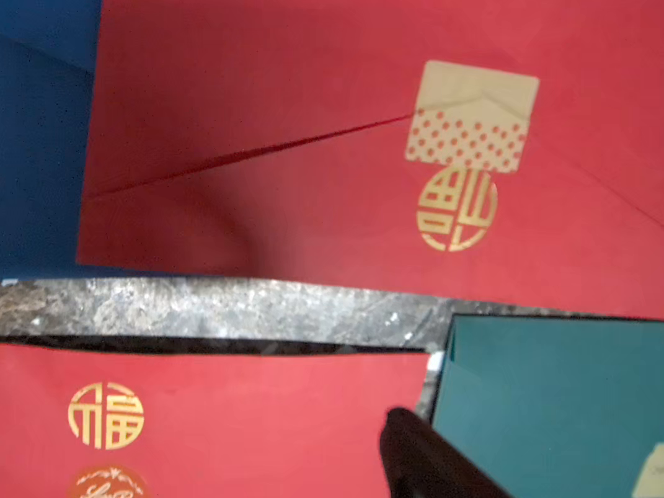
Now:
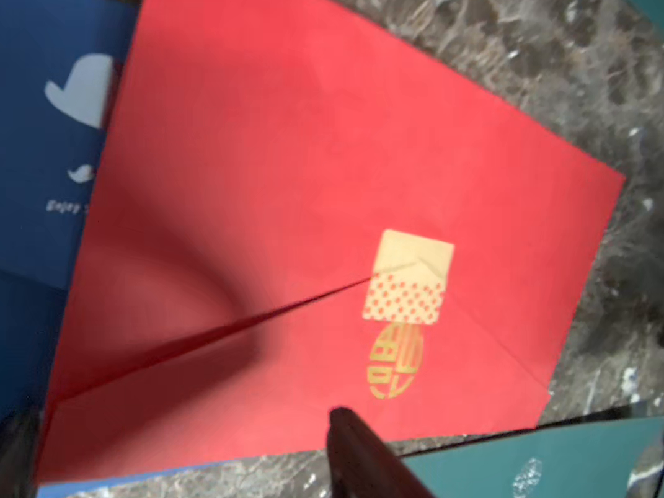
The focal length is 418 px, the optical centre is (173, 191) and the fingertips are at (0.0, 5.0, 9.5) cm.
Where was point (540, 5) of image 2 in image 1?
out of view
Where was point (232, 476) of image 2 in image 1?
[301, 298]
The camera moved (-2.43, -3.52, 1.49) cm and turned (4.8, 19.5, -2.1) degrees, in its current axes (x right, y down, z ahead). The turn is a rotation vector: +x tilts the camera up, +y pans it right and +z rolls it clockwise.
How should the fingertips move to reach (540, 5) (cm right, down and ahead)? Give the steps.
In image 1: out of view, so can't triangulate
Estimated depth ≈ 13.8 cm
Right of the camera ≈ 12.2 cm
Down from the camera ≈ -5.8 cm
Offset = (right, down, depth) - fingertips = (12.2, -5.8, 13.8) - (0.0, 5.0, 9.5) = (12.2, -10.8, 4.3) cm
If I closed now, would that point be between the fingertips? no
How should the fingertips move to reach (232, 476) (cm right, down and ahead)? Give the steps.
In image 1: (301, 298)
Lens distortion: small
With the camera's turn undone = (301, 298) rotated by (-4.8, -19.5, 2.1) degrees = (152, 333)
Shift in y = 333 - 476 = -143 px
Pixels from centre = 333 - 191 = 142 px
Depth = (focal length * move down - pixels from centre * move ahead) / shift = (418 * (-3.52) - 142 * 1.49) / (-143) = (-1471.36 - 211.58) / (-143) = -1682.94 / (-143) = 11.8 cm
Right of the camera ≈ 1.7 cm
Down from the camera ≈ 7.6 cm
Offset = (right, down, depth) - fingertips = (1.7, 7.6, 11.8) - (0.0, 5.0, 9.5) = (1.7, 2.6, 2.3) cm
If I closed now, would that point be between the fingertips? no
